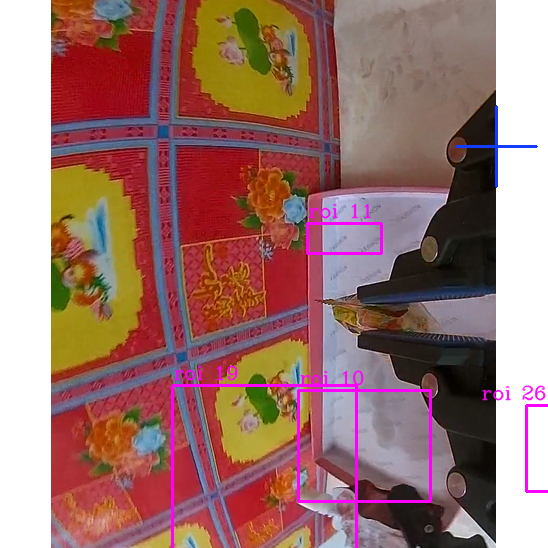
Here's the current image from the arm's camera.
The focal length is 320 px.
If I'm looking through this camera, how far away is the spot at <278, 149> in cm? approximately 23.2 cm
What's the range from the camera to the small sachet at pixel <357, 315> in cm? approximately 12.4 cm
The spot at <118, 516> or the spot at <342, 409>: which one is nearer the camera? the spot at <118, 516>
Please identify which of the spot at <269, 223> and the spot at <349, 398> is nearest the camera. the spot at <269, 223>
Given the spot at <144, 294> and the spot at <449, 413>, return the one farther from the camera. the spot at <144, 294>
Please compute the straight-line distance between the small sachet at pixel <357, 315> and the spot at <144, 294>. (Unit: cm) approximately 12.7 cm
